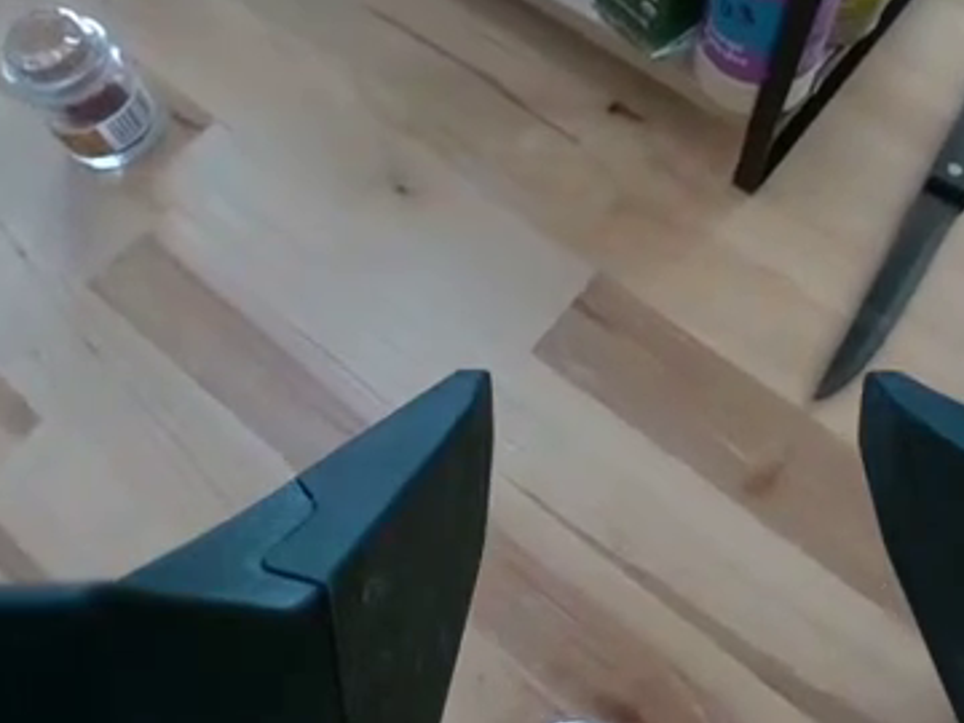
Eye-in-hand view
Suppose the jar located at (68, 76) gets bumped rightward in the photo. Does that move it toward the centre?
yes
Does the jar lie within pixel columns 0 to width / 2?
yes
